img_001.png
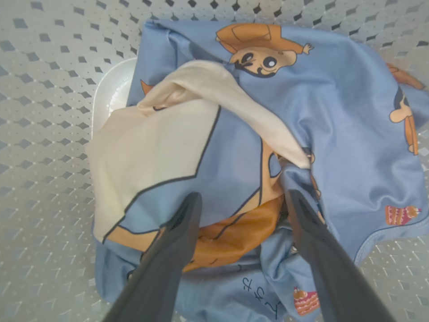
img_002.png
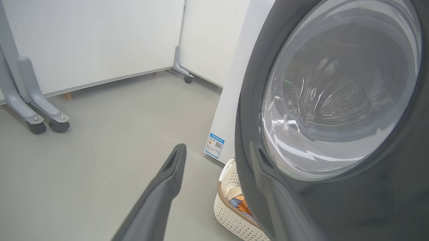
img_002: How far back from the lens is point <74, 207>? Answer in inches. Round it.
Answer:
~18 in
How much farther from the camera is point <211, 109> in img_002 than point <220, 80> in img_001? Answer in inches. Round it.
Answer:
37 in
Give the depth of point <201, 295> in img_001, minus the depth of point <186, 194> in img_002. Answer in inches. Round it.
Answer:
-17 in
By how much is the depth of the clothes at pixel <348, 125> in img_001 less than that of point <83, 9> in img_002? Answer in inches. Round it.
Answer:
20 in
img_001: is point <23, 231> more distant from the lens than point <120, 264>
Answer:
no
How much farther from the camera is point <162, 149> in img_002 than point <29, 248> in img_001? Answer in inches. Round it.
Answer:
22 in
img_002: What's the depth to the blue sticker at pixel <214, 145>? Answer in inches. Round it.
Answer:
~26 in
